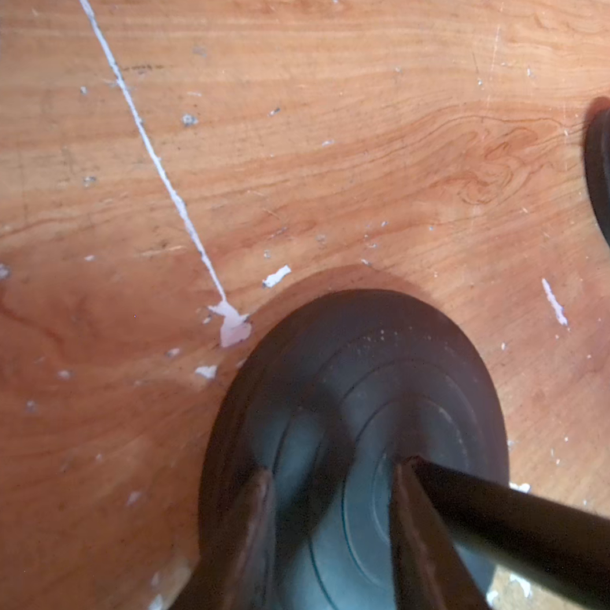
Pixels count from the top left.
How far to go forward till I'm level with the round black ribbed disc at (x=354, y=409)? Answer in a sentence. Looking down the gripper's axis, the fingertips are behind the round black ribbed disc at (x=354, y=409) by 19 mm.
